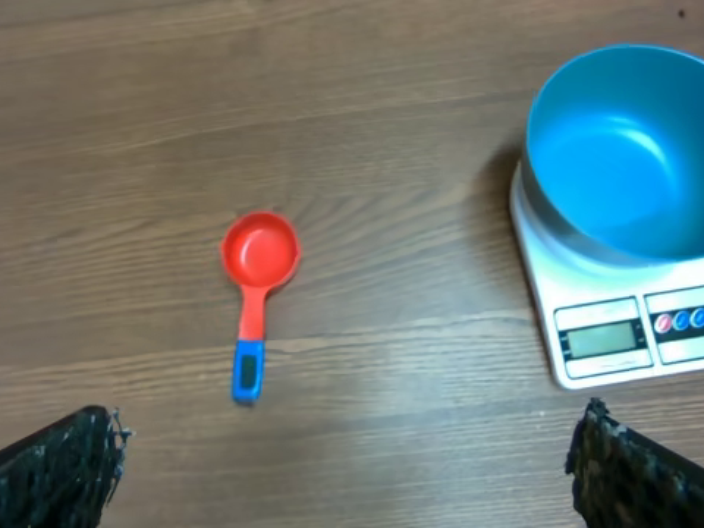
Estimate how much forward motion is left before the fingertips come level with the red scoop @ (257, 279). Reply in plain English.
Estimated 10.9 inches.
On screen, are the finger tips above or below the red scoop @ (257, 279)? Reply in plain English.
In the photo, the finger tips are below the red scoop @ (257, 279).
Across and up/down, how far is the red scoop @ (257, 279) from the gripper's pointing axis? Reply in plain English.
You'd move 3.0 inches to the left and 4.4 inches down.
